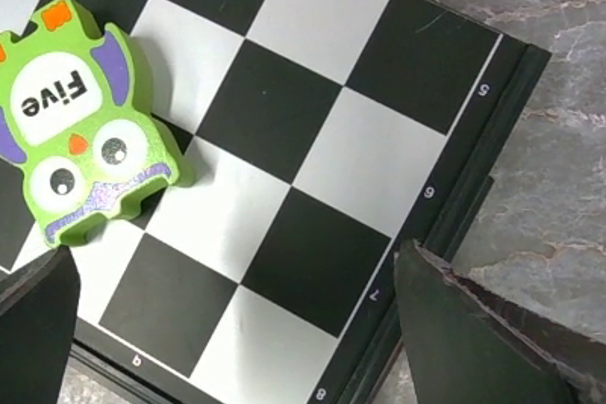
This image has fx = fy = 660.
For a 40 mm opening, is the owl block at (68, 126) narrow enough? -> No.
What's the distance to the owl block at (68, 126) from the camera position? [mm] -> About 201 mm.
